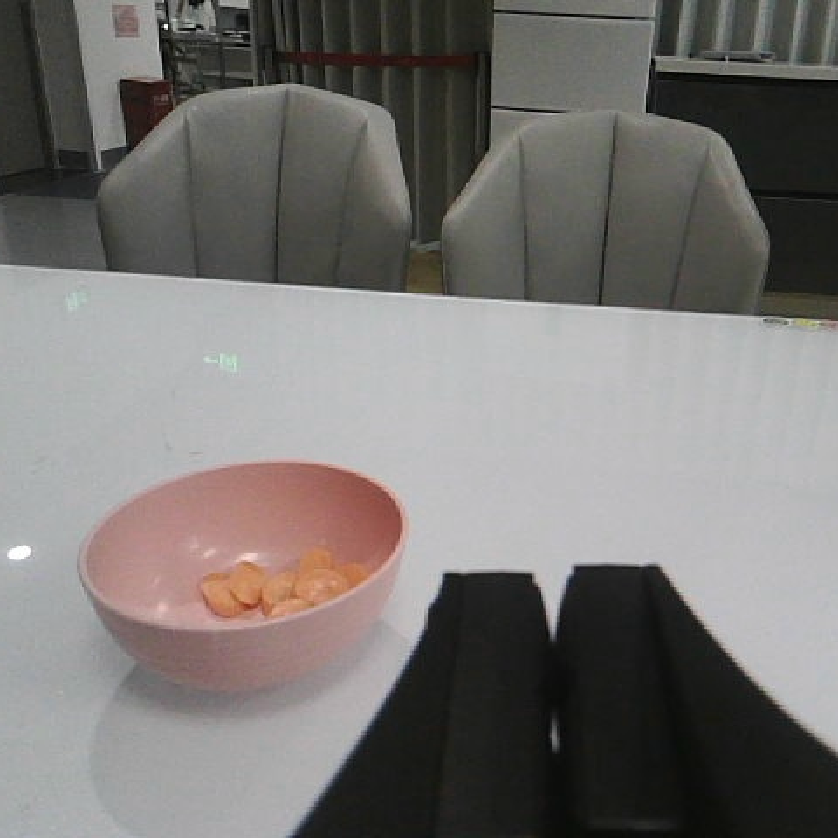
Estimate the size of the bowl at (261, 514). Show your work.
Real size ≈ 12.7 cm
Edge pixels: (98, 613), (404, 536)
Size in pixels = sqrt((404 - 98)^2 + (613 - 536)^2) = 316 px
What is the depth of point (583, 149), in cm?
131.3
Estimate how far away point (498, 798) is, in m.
0.076
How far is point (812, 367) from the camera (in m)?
0.768
